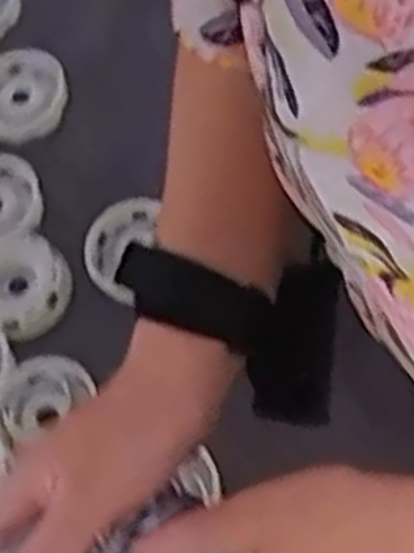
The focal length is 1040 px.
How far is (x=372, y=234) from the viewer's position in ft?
1.020

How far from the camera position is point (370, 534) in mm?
378

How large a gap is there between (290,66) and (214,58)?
0.315 feet

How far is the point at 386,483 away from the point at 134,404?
0.324 ft

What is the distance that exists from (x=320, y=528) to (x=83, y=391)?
22.8 centimetres

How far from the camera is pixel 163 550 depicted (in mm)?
378

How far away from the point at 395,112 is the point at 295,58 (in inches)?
1.61

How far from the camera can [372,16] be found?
28.0cm

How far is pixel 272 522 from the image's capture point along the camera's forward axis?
381mm

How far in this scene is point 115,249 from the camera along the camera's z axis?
0.624 metres

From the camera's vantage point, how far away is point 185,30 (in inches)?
15.99

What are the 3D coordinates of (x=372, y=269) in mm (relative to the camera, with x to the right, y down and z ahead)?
(52, -2, 322)

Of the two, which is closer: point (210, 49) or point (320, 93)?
point (320, 93)

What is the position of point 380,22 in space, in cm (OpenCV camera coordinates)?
(4.8, -7.0, 28.0)

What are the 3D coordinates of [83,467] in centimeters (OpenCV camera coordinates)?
(-4.5, 7.1, 39.3)

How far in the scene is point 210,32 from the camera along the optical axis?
1.304 ft

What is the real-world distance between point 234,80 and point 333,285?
0.402 ft

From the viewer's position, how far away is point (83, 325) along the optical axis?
27.80 inches

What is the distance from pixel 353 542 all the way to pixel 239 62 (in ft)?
0.607
